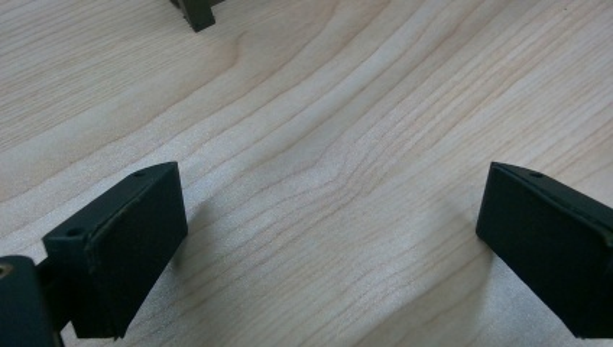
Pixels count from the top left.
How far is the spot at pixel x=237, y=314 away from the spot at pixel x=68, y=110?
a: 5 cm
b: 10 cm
b
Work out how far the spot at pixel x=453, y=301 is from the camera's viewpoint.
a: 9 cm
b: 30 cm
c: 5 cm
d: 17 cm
a
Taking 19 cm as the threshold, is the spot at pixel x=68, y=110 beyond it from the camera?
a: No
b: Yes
a
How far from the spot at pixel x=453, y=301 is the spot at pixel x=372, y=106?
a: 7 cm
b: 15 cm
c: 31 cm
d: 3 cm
a
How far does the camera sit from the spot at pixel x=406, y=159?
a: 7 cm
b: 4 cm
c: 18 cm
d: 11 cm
d
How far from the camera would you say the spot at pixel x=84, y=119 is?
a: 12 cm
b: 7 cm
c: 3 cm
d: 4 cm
a
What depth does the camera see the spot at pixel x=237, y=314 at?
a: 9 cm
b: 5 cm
a
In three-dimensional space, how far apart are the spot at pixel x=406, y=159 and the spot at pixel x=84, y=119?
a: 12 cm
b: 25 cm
a
